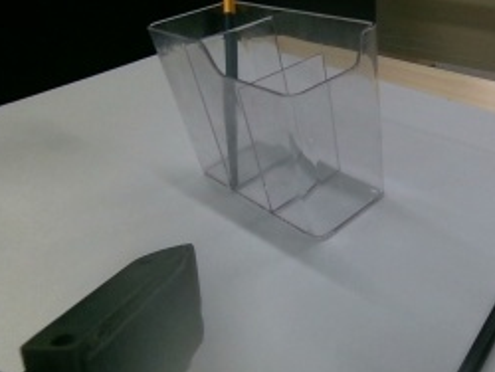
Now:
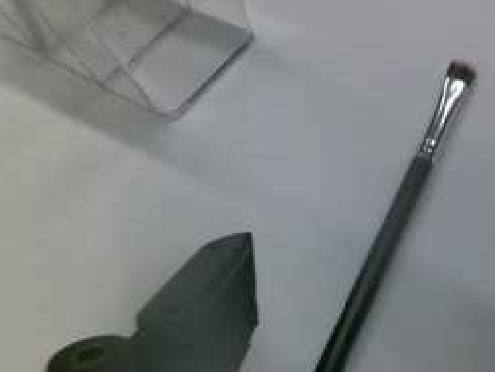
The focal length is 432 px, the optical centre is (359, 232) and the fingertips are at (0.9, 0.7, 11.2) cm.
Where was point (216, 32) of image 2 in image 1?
[357, 188]
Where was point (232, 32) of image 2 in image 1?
[369, 189]
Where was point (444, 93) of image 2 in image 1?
out of view
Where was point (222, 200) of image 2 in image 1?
[354, 299]
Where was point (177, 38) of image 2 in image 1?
[328, 189]
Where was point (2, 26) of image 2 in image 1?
[213, 167]
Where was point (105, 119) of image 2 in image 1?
[271, 235]
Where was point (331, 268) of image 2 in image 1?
[439, 356]
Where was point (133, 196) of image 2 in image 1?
[288, 288]
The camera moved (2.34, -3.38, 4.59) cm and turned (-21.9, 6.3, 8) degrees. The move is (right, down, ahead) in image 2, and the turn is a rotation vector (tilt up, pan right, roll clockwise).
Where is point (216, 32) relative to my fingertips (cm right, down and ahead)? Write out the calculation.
Same point in image 1: (357, 188)
Lens distortion: small
Without the rotation = (357, 188) rotated by (21.9, -6.3, -8) degrees = (286, 9)
Parallax in x = 286 − 216 = 70 px
Pixels from centre = 286 − 359 = -73 px
Depth = (focal length × move right − pixels from centre × move ahead) / parallax = (432 × 2.34 − (-73) × 4.59) / 70 = (1010.88 − (-335.07)) / 70 = 1345.95 / 70 = 19.2 cm
Right of the camera = (x − centre x) × depth / focal length = (216 − 359) × 19.2 / 432 = -6.4 cm
Down from the camera = (y − centre y) × depth / focal length = (32 − 232) × 19.2 / 432 = -8.9 cm
From the fingertips = (right, down, depth) − fingertips = (-6.4, -8.9, 19.2) − (0.9, 0.7, 11.2) = (-7.3, -9.6, 8.0) cm
Between the fingers? no
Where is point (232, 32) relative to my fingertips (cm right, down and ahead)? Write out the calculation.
Same point in image 1: (369, 189)
Lens distortion: small
Without the rotation = (369, 189) rotated by (21.9, -6.3, -8) degrees = (300, 9)
Parallax in x = 300 − 232 = 68 px
Pixels from centre = 300 − 359 = -59 px
Depth = (focal length × move right − pixels from centre × move ahead) / parallax = (432 × 2.34 − (-59) × 4.59) / 68 = (1010.88 − (-270.81)) / 68 = 1281.69 / 68 = 18.8 cm
Right of the camera = (x − centre x) × depth / focal length = (232 − 359) × 18.8 / 432 = -5.5 cm
Down from the camera = (y − centre y) × depth / focal length = (32 − 232) × 18.8 / 432 = -8.7 cm
From the fingertips = (right, down, depth) − fingertips = (-5.5, -8.7, 18.8) − (0.9, 0.7, 11.2) = (-6.4, -9.4, 7.6) cm
Between the fingers? no
